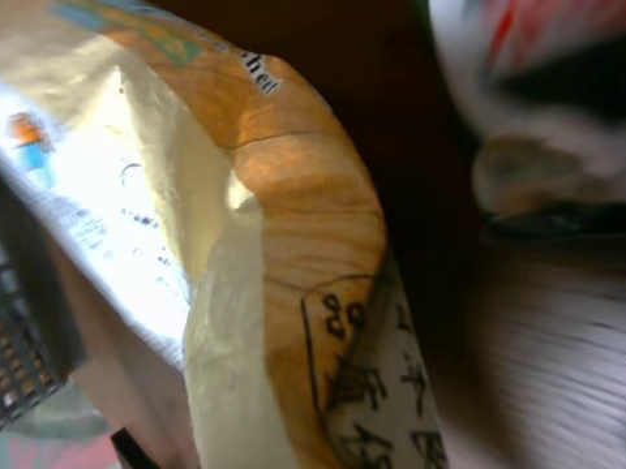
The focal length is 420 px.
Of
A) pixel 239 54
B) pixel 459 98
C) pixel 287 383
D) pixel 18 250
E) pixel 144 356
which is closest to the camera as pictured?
pixel 287 383

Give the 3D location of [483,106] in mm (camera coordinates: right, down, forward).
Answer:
(32, -25, 83)

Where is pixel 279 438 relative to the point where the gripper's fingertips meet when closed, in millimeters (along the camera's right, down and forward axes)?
(1, -6, -36)

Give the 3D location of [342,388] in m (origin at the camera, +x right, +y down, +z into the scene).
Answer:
(0.005, 0.024, 0.067)

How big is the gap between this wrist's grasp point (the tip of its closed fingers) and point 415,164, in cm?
6.0

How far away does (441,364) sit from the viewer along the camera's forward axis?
4.66 inches

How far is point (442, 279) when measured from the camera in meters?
0.109

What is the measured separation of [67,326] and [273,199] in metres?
0.549

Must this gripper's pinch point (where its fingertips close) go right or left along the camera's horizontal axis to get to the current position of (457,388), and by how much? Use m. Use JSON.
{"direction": "right", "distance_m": 0.045}

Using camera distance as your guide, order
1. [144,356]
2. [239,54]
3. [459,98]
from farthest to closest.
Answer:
[144,356]
[239,54]
[459,98]

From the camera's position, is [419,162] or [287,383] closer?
[287,383]

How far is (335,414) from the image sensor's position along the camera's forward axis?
63 millimetres

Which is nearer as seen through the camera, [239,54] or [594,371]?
[594,371]

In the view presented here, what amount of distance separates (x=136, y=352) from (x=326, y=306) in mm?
329

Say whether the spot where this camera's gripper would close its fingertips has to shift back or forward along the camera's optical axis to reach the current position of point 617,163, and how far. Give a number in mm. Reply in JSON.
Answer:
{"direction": "back", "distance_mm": 22}

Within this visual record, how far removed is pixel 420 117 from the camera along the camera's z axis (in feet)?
0.318

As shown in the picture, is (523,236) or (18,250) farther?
(18,250)

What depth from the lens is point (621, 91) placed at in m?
0.068

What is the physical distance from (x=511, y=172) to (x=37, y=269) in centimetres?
53.5

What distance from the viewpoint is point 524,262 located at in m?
0.092

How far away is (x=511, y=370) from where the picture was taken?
104mm

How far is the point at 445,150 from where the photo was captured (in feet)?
0.314

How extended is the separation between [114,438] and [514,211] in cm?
64.0

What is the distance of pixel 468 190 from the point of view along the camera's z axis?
9.5 centimetres

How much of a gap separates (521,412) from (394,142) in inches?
2.87

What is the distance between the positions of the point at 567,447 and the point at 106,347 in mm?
437

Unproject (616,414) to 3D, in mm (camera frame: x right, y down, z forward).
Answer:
(62, 37, 90)
